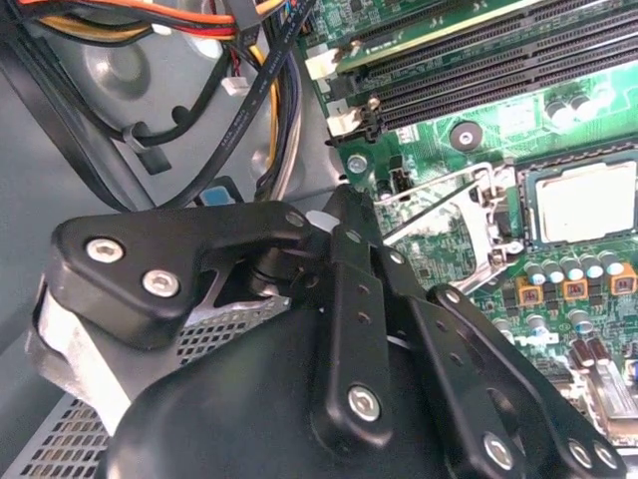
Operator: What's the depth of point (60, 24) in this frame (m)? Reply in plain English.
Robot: Looking through the camera, point (60, 24) is about 0.152 meters away.
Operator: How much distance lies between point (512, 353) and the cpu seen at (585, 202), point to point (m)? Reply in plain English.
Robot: Taking depth into account, point (512, 353) and the cpu seen at (585, 202) are 0.082 meters apart.
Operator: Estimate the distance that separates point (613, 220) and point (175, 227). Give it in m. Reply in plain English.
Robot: A string stretched from point (613, 220) to point (175, 227) would measure 0.162 meters.
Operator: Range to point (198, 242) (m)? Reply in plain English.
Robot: Relative to the camera, point (198, 242) sits at a depth of 0.088 meters.
